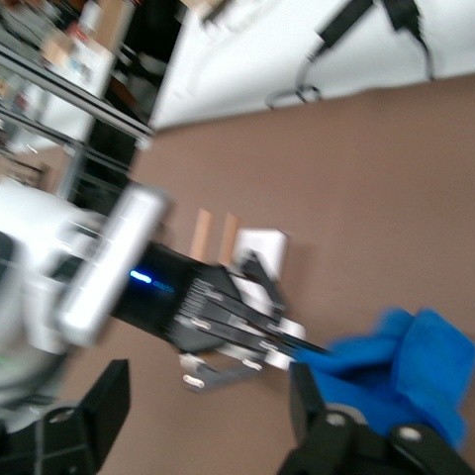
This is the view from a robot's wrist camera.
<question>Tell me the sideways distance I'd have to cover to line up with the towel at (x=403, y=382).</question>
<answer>9.9 centimetres right</answer>
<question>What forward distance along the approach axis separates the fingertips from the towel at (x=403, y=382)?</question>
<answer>3.4 centimetres</answer>
